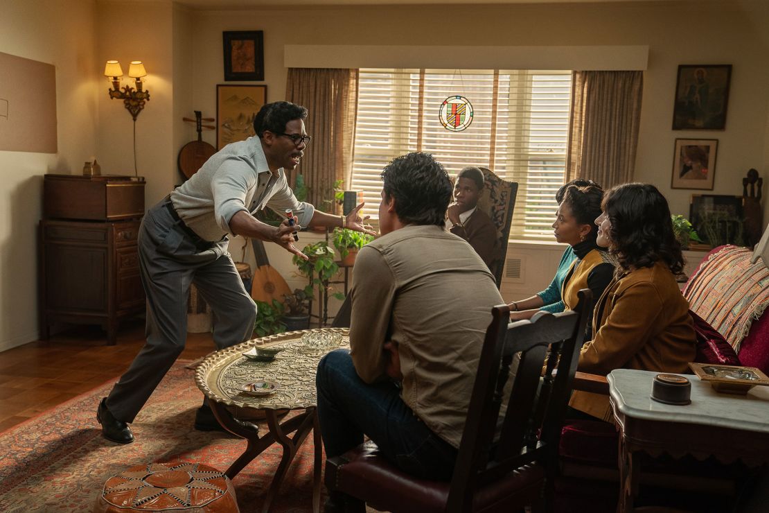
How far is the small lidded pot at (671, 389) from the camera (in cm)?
170.4
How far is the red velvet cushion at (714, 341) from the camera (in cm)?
222.7
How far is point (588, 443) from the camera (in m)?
2.176
